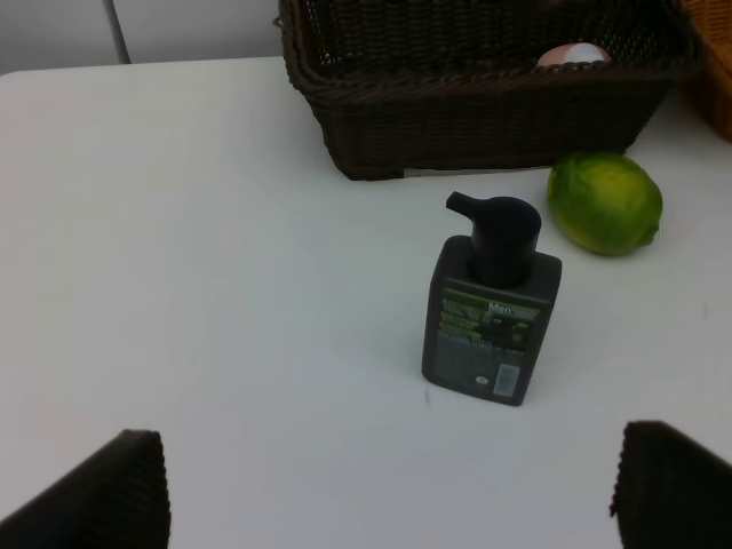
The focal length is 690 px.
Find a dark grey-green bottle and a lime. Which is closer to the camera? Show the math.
Dark grey-green bottle: pixel (494, 288), depth ≈ 34.6 cm
Lime: pixel (606, 203), depth ≈ 46.0 cm
Comparison: 34.6 < 46.0
Closer: dark grey-green bottle
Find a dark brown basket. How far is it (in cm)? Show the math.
Pixel: (423, 85)
Edges: (299, 89), (668, 89)
Size in the image = 668 − 299 = 369 px
Actual size ≈ 25.7 cm
Distance from the camera = focal length × actual size / size in the image = 690 × 25.7 / 369 = 48.1 cm
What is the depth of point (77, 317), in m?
0.45
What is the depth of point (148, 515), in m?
0.11
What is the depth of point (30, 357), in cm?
43.0
